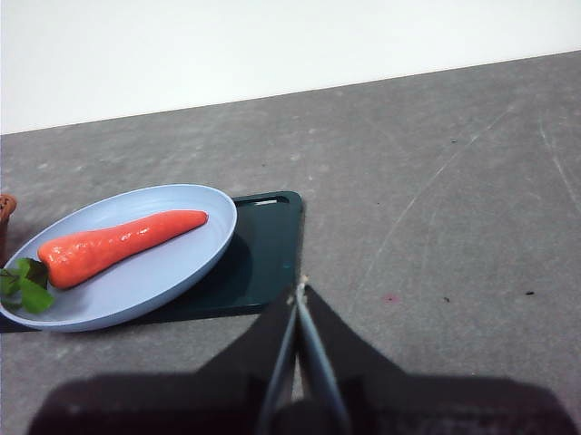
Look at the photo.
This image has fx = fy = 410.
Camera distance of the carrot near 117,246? 349 mm.
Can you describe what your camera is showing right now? A toy-like orange carrot with a green top lies on a pale oval plate, which rests on a dark tray on a scuffed grey-brown tabletop, with my gripper at the bottom of the view.
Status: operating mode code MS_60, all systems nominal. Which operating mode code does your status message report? The operating mode code is MS_60.
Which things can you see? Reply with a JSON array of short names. ["orange carrot with green top", "pale oval plate", "dark tray", "grey-brown tabletop", "brown object at the left edge", "gripper"]
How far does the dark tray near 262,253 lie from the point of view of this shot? 348 mm.
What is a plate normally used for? Holding or serving food.
